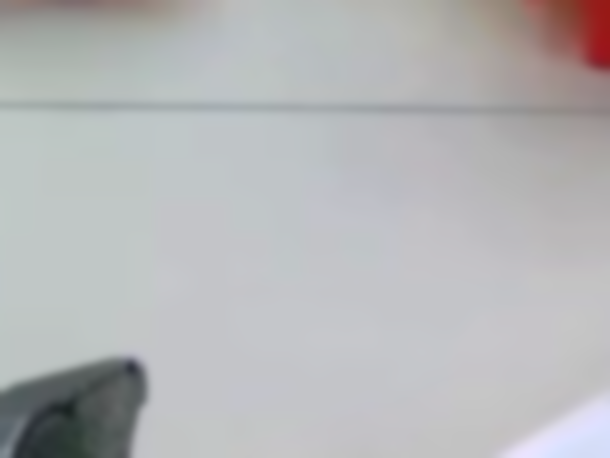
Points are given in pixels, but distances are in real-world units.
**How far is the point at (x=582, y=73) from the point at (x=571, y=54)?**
1.6 centimeters

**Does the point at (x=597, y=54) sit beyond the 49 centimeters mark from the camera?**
no

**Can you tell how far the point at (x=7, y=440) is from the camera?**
7.3 centimeters

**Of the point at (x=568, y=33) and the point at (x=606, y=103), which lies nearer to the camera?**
the point at (x=606, y=103)

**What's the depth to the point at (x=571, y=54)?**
33.0 centimeters

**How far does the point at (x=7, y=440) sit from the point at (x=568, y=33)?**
31.0 centimeters

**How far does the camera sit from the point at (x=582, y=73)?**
31.6 centimeters

